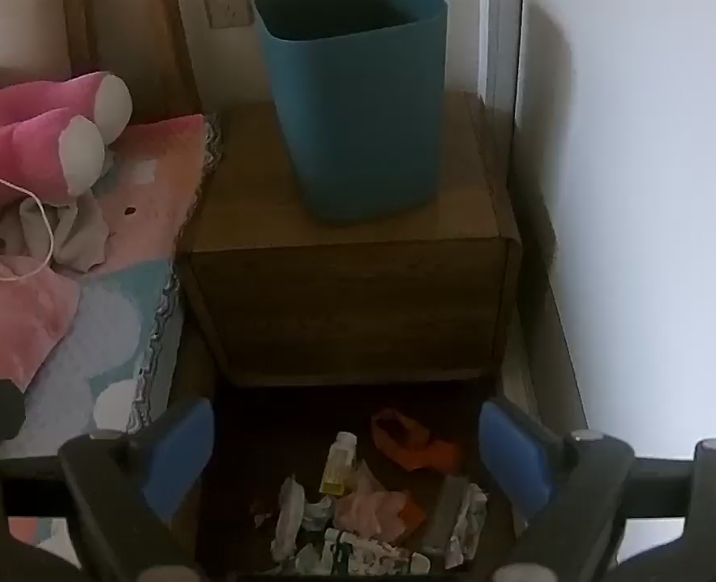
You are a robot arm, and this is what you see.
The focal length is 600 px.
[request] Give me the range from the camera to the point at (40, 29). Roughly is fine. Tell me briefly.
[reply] I'd say 79 centimeters.
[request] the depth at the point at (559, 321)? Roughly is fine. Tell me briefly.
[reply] Looks like 84 centimeters.
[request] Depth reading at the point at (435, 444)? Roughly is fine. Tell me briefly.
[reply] 105 centimeters from the camera.
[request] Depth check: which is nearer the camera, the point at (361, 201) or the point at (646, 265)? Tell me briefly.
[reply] The point at (646, 265) is closer to the camera.
